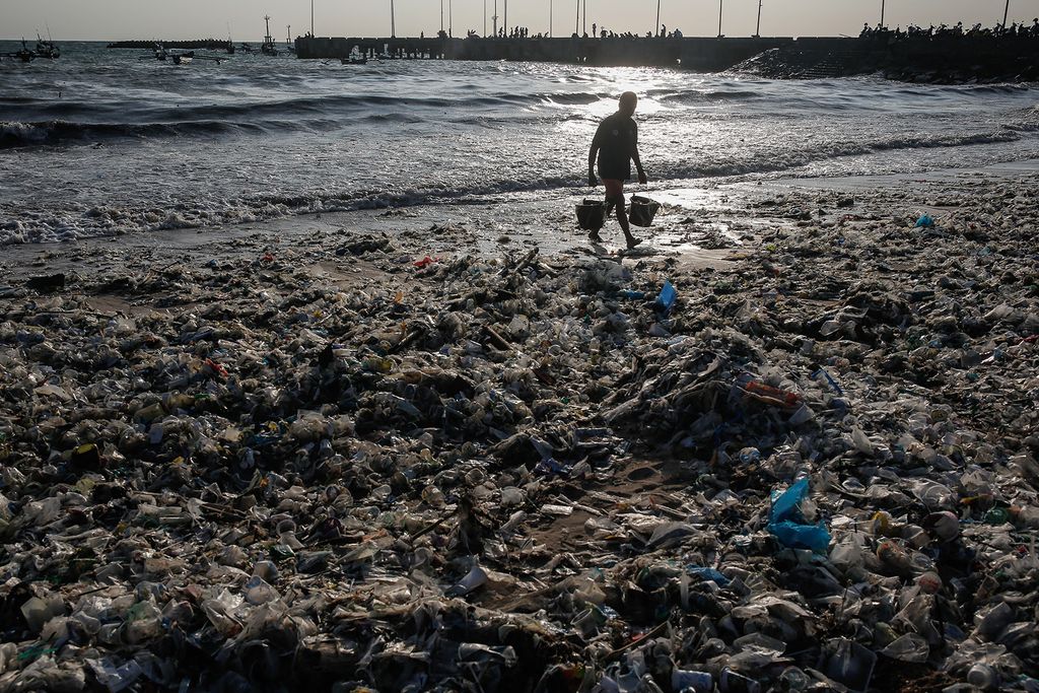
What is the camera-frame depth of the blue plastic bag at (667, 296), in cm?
630.3
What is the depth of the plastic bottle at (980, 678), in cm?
237.1
